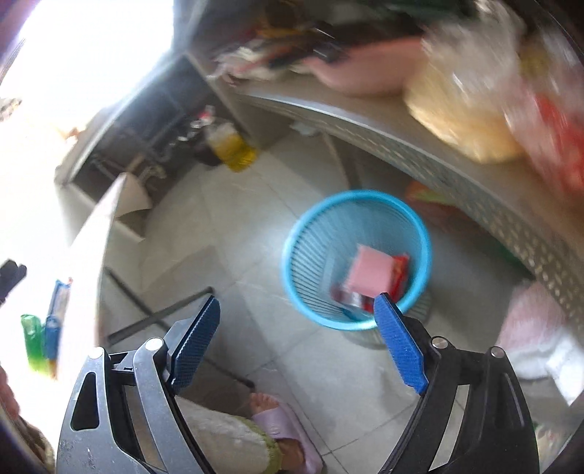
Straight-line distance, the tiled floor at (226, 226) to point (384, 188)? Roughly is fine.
Approximately 624 millimeters.
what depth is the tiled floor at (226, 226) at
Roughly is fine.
Approximately 897 millimeters.
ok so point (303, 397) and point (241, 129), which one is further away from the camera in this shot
Point (241, 129).
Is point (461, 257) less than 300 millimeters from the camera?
Nope.
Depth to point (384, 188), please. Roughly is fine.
Approximately 637 millimeters.
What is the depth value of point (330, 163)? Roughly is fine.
Approximately 807 millimeters.
